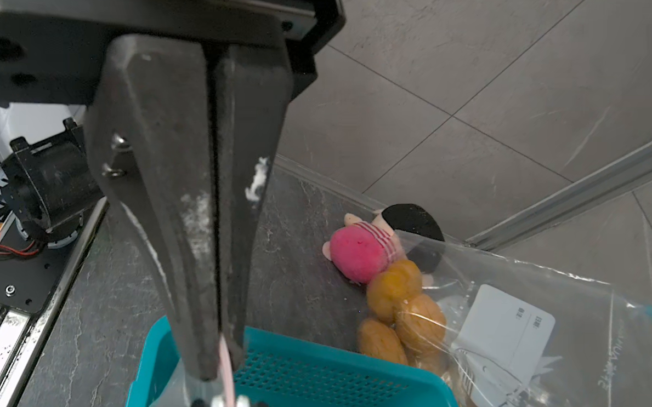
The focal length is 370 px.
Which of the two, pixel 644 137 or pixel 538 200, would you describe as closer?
pixel 644 137

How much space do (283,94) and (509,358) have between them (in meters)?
0.44

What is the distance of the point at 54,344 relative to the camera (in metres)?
0.32

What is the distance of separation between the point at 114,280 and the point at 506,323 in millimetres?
441

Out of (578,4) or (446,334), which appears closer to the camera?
(446,334)

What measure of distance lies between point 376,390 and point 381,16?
1.459ft

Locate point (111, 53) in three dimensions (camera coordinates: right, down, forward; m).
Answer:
(-0.045, -0.030, 0.070)

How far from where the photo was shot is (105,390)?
32.9 centimetres

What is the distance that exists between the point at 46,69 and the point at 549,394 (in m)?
0.51

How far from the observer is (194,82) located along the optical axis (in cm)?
7.8

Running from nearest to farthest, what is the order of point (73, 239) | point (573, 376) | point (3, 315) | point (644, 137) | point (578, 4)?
point (3, 315) → point (73, 239) → point (573, 376) → point (578, 4) → point (644, 137)

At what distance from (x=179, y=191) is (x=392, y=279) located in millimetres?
469

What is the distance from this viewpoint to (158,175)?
7.6 cm

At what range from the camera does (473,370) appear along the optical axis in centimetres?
43.9

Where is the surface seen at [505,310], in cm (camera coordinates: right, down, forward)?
(18.8, 11.0, 46.6)

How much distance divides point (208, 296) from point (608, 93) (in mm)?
698

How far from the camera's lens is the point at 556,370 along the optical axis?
454 millimetres

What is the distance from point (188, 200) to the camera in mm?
80

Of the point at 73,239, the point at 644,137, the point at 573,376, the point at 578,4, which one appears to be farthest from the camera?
the point at 644,137

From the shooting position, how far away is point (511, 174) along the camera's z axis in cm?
74.7

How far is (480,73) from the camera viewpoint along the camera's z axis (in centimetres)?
60.1

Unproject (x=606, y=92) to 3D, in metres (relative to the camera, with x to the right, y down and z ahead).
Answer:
(0.374, -0.144, 0.627)

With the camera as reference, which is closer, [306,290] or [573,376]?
[573,376]
